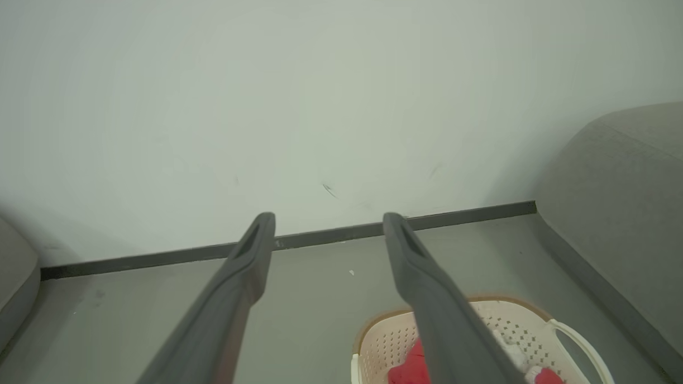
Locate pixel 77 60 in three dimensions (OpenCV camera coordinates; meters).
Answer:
(-0.447, -0.223, 0.419)

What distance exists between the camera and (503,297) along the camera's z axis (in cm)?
40.1

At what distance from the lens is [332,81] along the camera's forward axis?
489 mm

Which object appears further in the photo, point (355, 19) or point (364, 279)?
point (364, 279)

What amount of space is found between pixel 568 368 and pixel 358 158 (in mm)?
466

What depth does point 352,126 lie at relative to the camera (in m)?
0.545

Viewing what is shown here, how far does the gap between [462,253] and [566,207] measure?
23.3cm

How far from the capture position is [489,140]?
59.7 centimetres

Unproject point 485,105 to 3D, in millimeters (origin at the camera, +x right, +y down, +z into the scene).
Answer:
(292, -175, 546)

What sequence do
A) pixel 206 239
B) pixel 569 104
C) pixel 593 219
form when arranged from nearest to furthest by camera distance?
1. pixel 593 219
2. pixel 569 104
3. pixel 206 239

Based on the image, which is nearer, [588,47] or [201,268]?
[588,47]

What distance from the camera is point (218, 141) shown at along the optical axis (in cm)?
53.4

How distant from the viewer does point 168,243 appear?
679 millimetres

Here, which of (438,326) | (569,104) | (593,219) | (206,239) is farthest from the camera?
(206,239)

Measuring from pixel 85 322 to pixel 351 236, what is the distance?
646 millimetres

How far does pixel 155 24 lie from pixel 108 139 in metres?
0.250

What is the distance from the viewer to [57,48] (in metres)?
0.404

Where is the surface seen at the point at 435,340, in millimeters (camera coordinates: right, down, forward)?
(22, 35, 65)

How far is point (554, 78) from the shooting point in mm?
524

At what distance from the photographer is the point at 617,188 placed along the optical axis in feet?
1.353

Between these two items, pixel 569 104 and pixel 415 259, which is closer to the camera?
pixel 415 259

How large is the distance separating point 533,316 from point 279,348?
42.5 cm

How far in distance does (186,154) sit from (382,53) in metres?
0.430
